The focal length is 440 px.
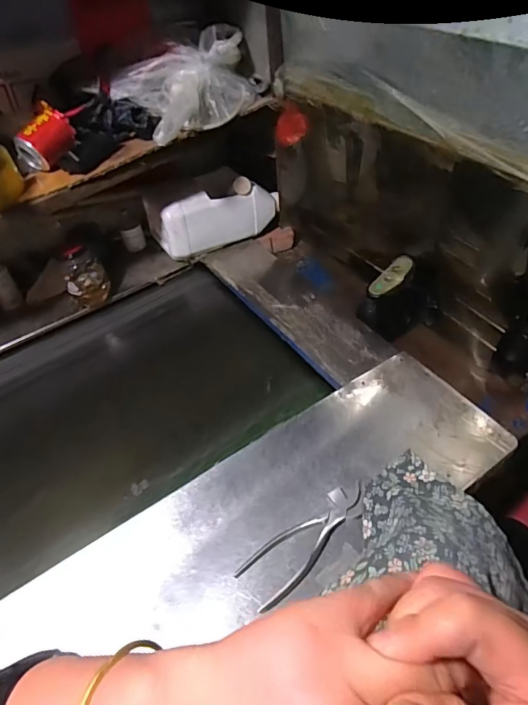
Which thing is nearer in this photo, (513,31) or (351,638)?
(351,638)

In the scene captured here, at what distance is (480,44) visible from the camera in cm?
51.3

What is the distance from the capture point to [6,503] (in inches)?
26.87

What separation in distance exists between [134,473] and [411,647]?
0.60m

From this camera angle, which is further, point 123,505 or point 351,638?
point 123,505

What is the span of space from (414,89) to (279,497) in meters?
0.59

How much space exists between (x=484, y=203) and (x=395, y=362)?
1.232ft

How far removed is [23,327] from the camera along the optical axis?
2.959 feet

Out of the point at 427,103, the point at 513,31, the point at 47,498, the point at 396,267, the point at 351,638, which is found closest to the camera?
the point at 351,638

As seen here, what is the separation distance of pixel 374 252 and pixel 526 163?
21.19 inches

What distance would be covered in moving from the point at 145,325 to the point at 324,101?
51.4cm

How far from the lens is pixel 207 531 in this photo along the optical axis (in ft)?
1.88

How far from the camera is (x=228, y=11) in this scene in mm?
920

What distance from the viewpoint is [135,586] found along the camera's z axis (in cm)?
54.0

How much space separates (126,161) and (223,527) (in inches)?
23.89

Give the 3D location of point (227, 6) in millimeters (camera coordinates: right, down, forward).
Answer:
(-76, -714, 916)

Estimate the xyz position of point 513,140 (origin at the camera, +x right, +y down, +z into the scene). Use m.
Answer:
(0.302, -0.257, 0.536)

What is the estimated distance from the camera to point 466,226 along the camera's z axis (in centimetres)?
88.0

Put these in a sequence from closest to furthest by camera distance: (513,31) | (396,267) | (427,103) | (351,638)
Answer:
(351,638) < (513,31) < (427,103) < (396,267)

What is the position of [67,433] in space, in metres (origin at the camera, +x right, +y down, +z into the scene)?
(-0.329, 0.135, 0.743)

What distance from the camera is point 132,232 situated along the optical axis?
1.03 meters

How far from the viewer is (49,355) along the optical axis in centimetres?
84.1

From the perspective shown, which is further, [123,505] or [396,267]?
[396,267]
